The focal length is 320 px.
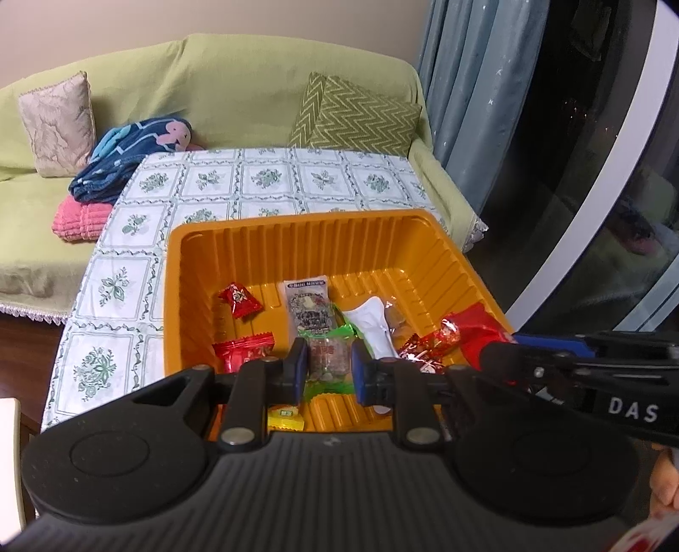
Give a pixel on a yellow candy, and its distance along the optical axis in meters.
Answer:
[287, 418], 0.217 meters

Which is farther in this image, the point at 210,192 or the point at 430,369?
the point at 210,192

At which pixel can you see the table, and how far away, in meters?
[263, 178], 0.449 meters

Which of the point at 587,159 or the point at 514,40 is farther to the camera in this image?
the point at 587,159

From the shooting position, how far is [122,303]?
265mm

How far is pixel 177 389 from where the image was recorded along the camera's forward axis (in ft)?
0.262

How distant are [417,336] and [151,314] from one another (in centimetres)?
25.7

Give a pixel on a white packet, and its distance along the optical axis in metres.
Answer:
(376,325), 0.278 metres

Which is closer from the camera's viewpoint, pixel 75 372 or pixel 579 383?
pixel 579 383

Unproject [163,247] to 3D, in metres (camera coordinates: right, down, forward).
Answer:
(-0.192, -0.024, 0.327)

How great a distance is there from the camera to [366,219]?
1.035 ft

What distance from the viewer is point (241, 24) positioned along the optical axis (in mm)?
944

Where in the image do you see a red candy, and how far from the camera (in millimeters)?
(239, 299), 277 millimeters

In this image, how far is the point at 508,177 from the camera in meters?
1.148

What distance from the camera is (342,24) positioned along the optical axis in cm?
101.5

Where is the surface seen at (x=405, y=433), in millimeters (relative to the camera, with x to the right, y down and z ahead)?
(16, 36, 61)

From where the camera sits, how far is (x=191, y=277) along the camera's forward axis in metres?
0.253

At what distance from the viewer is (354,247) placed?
0.328 metres

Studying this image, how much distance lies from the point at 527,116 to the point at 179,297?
1.345 meters

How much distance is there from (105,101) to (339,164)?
1.074 metres

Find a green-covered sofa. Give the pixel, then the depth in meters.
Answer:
(212, 85), 0.936 meters

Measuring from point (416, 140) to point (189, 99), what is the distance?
2.828ft

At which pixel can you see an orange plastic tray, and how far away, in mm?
(297, 238), 301 mm
